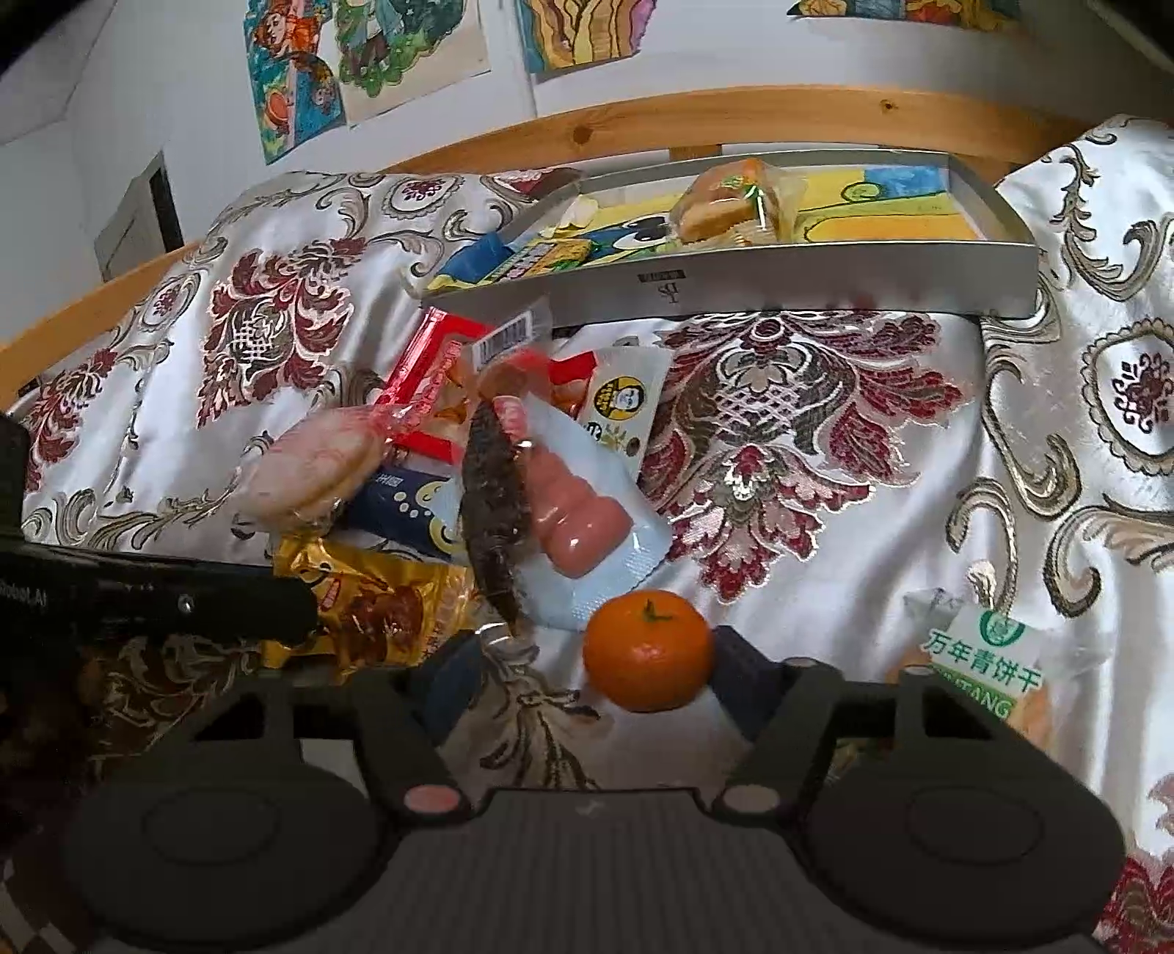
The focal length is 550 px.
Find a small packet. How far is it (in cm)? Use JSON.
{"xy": [625, 385], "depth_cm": 21.1}
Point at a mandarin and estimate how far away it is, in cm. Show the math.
Pixel: (646, 643)
Opposite edges: (582, 651), (713, 651)
Apparent size = 713 − 582 = 131 px
Real size ≈ 3.2 cm
Distance from the camera = focal length × real size / apparent size = 550 × 3.2 / 131 = 13.4 cm
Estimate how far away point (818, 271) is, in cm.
20.9
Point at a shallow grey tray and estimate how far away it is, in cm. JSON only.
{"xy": [988, 276], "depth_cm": 17.3}
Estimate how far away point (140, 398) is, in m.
0.304
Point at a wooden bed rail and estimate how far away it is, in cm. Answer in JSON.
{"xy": [690, 130], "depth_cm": 39.2}
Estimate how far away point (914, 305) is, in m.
0.199
